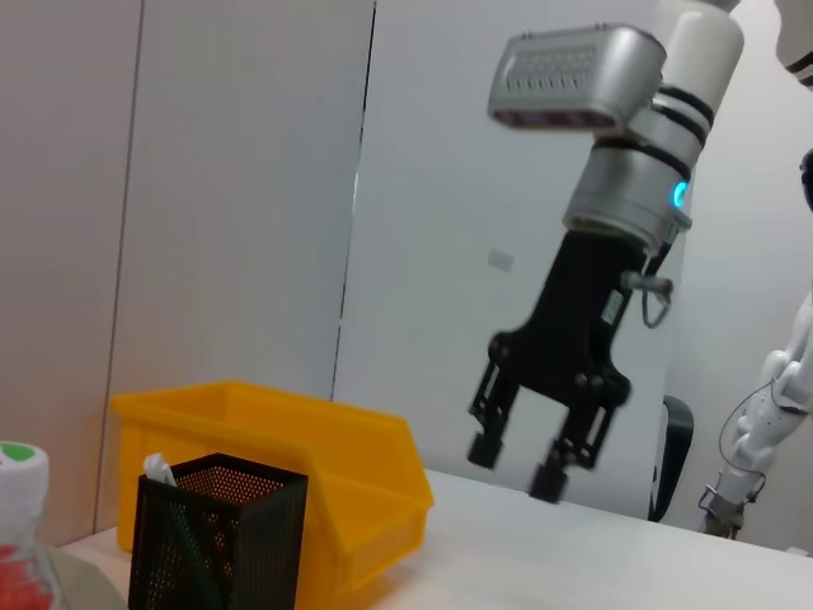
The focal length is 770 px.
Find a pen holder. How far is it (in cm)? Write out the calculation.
Pixel: (216, 539)
Endpoints: (133, 528), (302, 542)
Size in pixels = sqrt((302 - 133)^2 + (542 - 528)^2) = 170 px
True size: about 9.9 cm
Distance = focal length * true size / size in pixels = 770 * 9.9 / 170 = 44.8 cm
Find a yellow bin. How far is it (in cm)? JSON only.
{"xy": [294, 444], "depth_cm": 50.9}
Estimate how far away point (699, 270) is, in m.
2.36
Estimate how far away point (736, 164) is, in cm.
231.2
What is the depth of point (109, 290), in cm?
60.4
